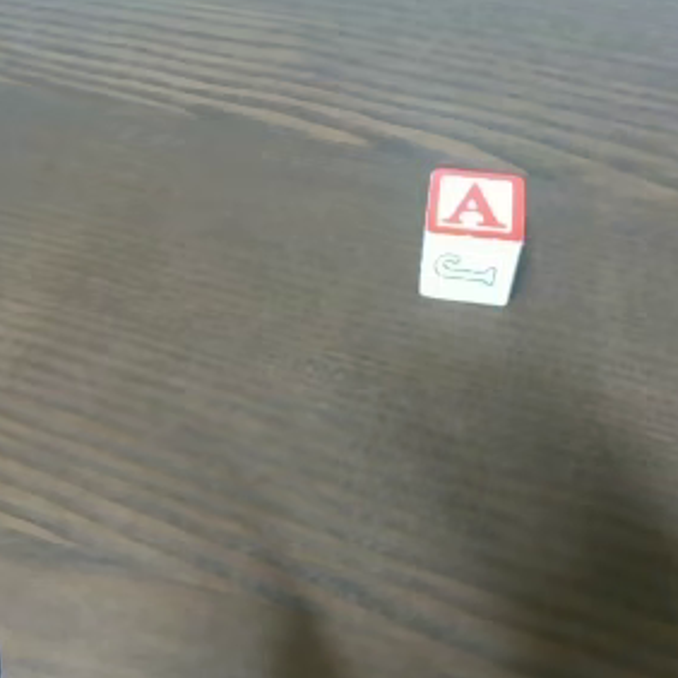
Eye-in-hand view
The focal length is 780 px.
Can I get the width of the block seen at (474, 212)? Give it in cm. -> 3.0
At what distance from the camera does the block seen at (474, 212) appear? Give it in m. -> 0.240
